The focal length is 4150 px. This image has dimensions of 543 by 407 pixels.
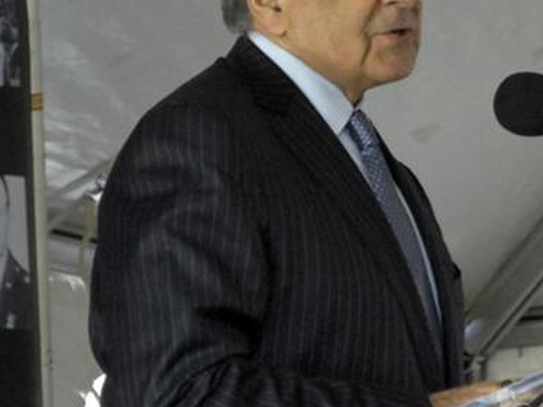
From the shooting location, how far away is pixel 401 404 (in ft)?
14.6

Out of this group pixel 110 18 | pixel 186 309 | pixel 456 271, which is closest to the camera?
pixel 186 309

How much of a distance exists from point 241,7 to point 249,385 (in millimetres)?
1051

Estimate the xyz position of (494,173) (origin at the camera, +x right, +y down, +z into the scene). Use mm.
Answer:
(471, -64, 8774)

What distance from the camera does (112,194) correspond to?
15.8 feet

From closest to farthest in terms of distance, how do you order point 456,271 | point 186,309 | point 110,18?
point 186,309 < point 456,271 < point 110,18

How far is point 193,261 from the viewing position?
450 cm

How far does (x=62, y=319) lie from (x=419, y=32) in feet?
11.0

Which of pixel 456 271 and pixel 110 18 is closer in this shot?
pixel 456 271

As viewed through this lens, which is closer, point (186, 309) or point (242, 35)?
point (186, 309)

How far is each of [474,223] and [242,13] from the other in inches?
141

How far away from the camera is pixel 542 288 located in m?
9.13

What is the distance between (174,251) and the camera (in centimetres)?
453

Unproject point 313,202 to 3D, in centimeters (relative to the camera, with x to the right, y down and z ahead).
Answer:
(5, 0, 478)

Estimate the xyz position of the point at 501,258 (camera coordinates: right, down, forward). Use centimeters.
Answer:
(50, 12, 909)

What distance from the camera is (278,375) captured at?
4.48 m

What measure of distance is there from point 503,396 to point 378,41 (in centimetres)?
137

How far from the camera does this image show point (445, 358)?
199 inches

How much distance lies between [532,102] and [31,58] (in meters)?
1.70

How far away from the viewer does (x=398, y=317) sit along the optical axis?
15.7 ft

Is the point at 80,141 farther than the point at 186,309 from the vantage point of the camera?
Yes

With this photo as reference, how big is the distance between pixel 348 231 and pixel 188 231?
289 mm

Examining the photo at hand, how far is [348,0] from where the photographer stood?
5.24 meters
